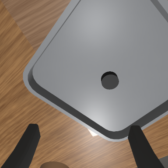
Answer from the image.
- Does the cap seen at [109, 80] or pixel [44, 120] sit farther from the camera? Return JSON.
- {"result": "pixel [44, 120]"}
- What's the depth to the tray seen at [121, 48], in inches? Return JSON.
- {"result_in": 8.2}
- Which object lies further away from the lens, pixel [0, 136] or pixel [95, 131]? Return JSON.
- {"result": "pixel [0, 136]"}
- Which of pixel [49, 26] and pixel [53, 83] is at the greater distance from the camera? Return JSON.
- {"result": "pixel [53, 83]"}
